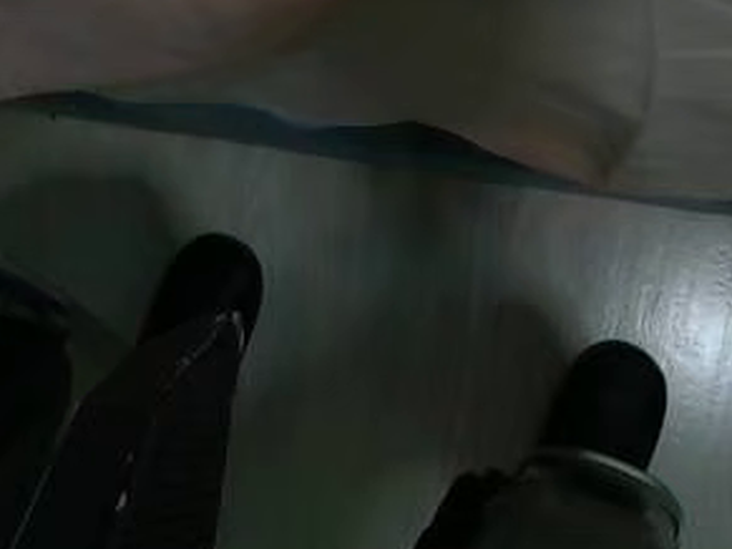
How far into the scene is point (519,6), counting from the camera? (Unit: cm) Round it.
21 cm.

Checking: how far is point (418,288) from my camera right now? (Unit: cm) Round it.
65 cm.

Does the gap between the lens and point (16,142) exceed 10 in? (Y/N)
Y.

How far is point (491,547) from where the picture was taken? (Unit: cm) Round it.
25 cm.

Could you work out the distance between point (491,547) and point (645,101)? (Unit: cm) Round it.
11 cm.

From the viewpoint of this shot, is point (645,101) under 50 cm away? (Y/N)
Y.

